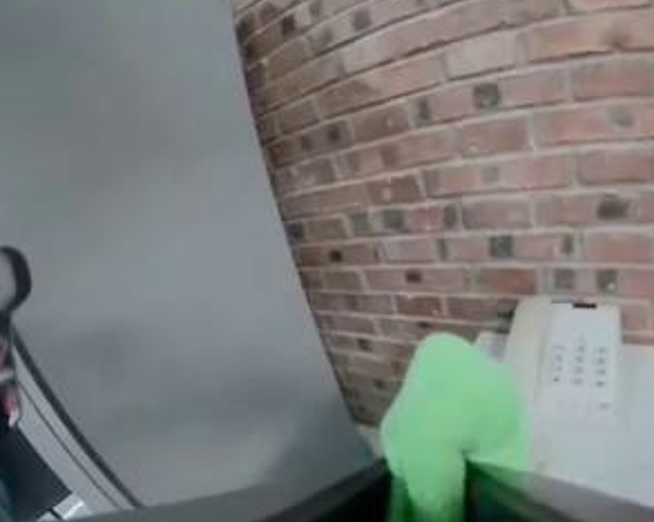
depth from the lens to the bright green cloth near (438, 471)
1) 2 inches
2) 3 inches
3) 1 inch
2) 3 inches
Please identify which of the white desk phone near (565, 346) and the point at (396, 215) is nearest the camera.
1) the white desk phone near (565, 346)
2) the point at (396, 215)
1) the white desk phone near (565, 346)
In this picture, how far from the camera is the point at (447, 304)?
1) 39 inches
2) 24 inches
2) 24 inches
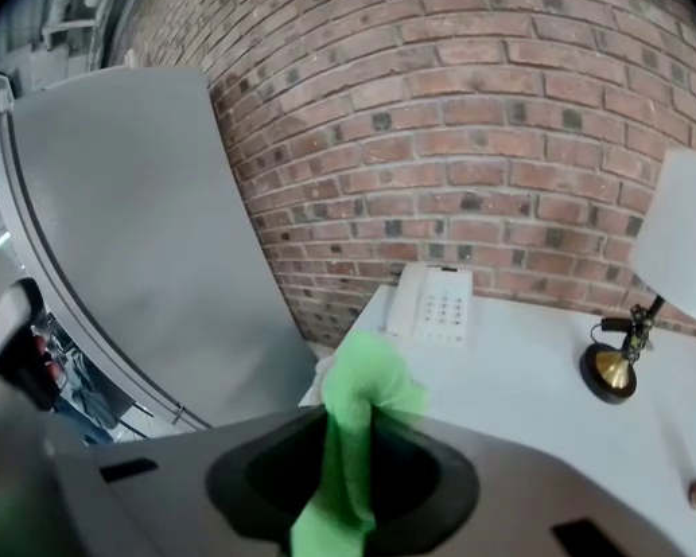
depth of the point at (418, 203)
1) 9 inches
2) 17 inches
2) 17 inches
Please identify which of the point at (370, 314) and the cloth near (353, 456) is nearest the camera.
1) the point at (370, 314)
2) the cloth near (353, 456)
2) the cloth near (353, 456)
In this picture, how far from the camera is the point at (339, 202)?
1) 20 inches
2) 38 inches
1) 20 inches
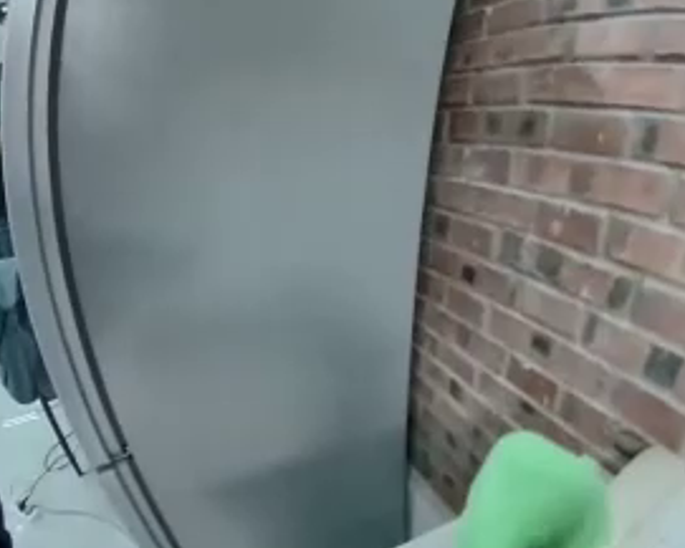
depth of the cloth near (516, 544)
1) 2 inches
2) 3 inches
2) 3 inches
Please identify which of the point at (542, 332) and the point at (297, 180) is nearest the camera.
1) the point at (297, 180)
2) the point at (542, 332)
2) the point at (542, 332)
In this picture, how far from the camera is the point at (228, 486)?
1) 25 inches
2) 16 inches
1) 25 inches
